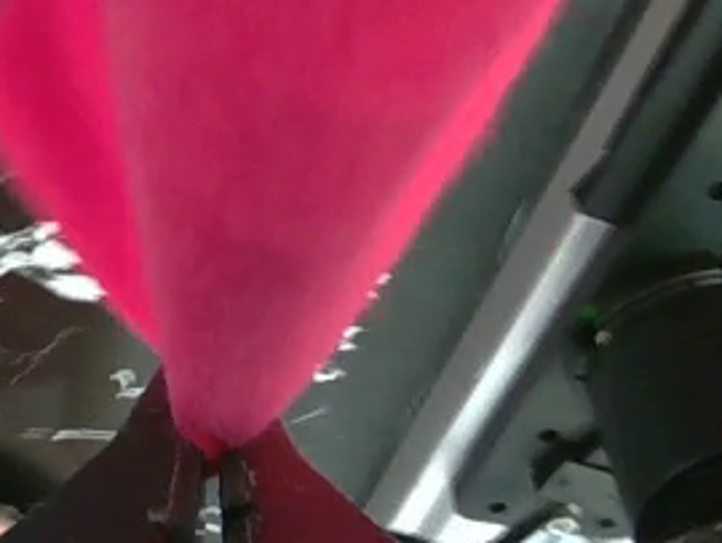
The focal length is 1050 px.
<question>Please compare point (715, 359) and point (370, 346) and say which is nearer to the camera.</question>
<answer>point (715, 359)</answer>
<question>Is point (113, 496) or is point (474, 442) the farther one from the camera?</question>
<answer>point (474, 442)</answer>
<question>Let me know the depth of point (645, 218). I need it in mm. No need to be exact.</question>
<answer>282</answer>
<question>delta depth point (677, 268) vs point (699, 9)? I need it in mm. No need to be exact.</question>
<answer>40</answer>
